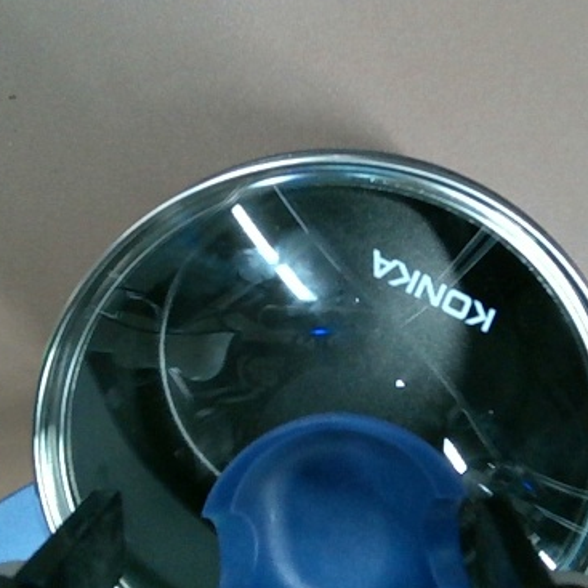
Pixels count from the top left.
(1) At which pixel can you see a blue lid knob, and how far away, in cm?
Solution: (335,534), 15 cm
